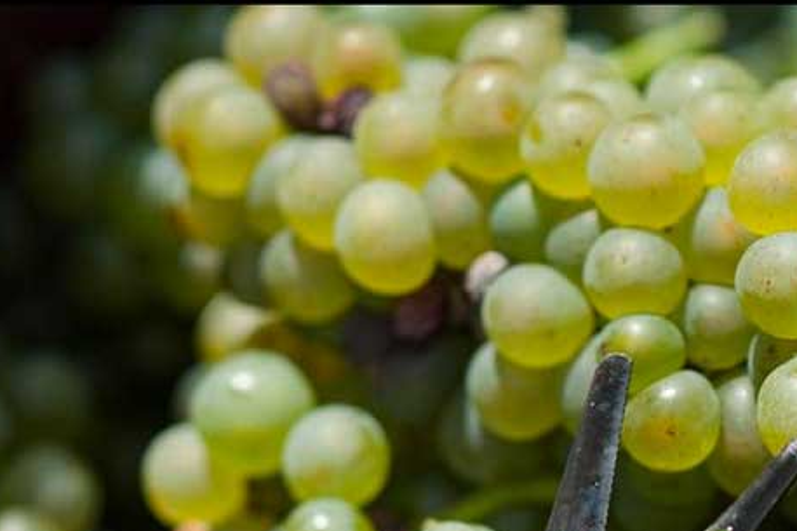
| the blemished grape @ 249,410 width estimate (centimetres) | 1.3 |
